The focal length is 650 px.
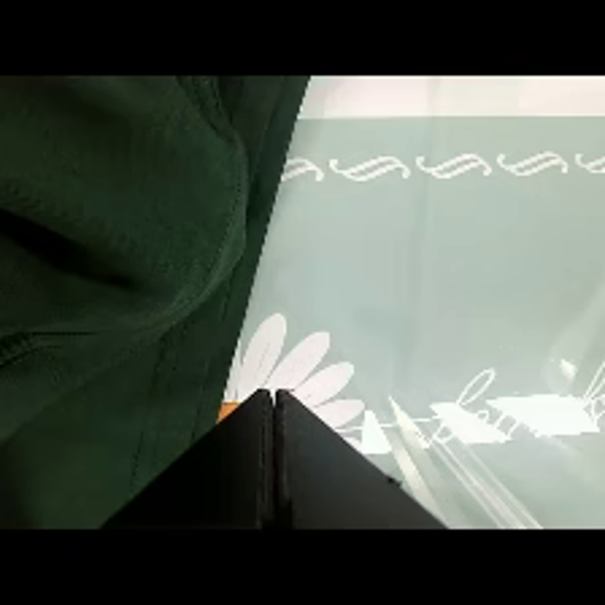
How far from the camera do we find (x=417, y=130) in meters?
0.251

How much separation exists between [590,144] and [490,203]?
4.9 cm

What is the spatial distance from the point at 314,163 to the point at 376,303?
66 mm

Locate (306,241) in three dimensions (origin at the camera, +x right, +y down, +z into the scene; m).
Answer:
(0.010, -0.028, 0.256)

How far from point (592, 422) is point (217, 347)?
19.6cm

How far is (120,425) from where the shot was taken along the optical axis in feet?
0.874

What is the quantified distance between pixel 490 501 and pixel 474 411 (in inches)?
2.17

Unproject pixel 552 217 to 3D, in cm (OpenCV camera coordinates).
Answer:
(11.6, -4.1, 27.9)

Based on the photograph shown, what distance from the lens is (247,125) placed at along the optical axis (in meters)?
0.232

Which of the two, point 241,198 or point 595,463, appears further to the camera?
point 595,463

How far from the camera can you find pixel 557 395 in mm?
314

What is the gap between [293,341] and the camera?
27.0 centimetres

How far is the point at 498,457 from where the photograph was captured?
31.8 centimetres

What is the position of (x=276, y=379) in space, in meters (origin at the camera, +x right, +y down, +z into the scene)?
(-0.002, 0.028, 0.274)

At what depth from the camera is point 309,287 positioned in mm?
263

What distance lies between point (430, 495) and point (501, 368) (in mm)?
71

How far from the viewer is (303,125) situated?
0.240 meters

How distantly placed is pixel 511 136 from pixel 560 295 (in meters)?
0.079

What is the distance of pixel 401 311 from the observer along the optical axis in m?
0.277
